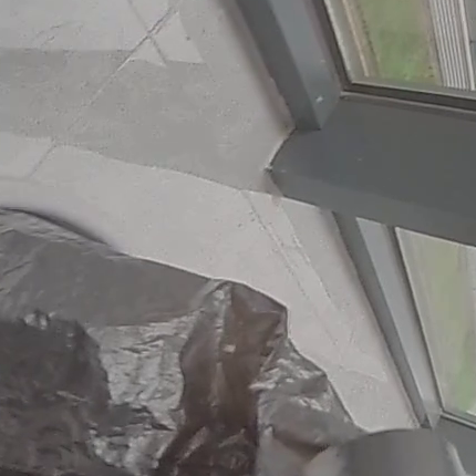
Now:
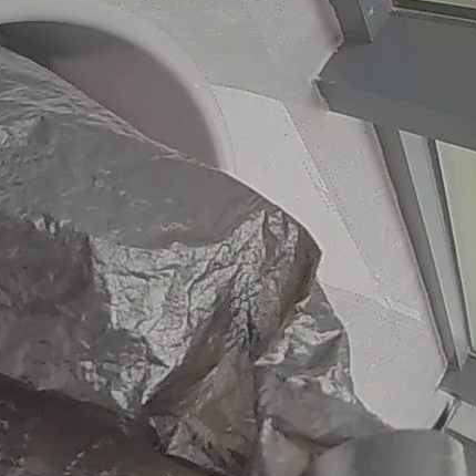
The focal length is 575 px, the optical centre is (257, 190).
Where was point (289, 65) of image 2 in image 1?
[240, 158]
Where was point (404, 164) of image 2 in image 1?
[362, 245]
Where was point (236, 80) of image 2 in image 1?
[188, 177]
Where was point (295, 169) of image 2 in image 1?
[250, 258]
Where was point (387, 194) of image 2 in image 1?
[347, 270]
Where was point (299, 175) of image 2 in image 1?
[255, 262]
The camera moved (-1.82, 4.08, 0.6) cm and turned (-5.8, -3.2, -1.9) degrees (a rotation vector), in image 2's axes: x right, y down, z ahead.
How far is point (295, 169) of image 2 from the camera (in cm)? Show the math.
In image 1: (250, 258)
Lens distortion: small
Without the rotation = (250, 258) rotated by (5.8, 3.2, 1.9) degrees = (281, 200)
Shift in y = 200 - 169 = 31 px
Pixels from centre = 200 - 190 = 10 px
Depth = (focal length * move down - pixels from centre * move ahead) / shift = (575 * 4.08 - 10 * 0.6) / 31 = (2346 - 6) / 31 = 2340 / 31 = 75.5 cm
